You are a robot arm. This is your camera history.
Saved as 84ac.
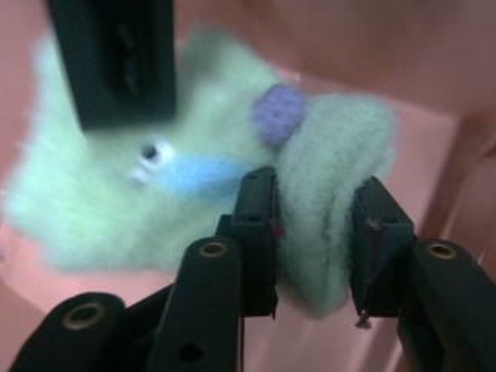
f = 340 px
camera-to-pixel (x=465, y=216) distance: 13.2 cm
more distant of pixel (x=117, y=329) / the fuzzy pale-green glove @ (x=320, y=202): The fuzzy pale-green glove @ (x=320, y=202)
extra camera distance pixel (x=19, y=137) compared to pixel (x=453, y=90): 8.9 cm
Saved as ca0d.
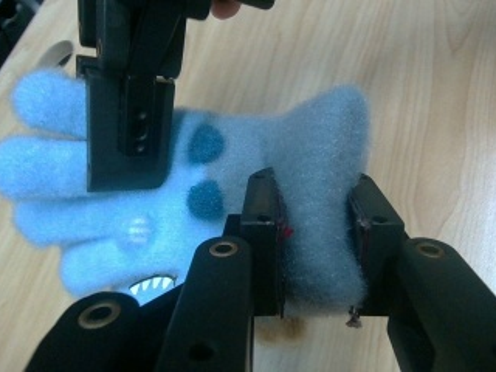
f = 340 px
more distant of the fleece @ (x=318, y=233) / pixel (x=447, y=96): Pixel (x=447, y=96)
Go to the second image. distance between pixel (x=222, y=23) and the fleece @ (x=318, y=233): 27.4 cm
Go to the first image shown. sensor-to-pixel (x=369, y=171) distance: 9.2 cm
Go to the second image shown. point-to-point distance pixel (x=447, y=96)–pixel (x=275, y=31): 14.4 cm
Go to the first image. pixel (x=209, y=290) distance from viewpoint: 6.0 cm
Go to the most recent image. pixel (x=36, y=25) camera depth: 42.8 cm
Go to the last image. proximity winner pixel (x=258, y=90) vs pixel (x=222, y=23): Pixel (x=258, y=90)
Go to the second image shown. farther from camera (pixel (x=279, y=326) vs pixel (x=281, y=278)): Pixel (x=279, y=326)
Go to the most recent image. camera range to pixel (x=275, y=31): 27.2 cm
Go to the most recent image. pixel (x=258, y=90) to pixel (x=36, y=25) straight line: 33.7 cm
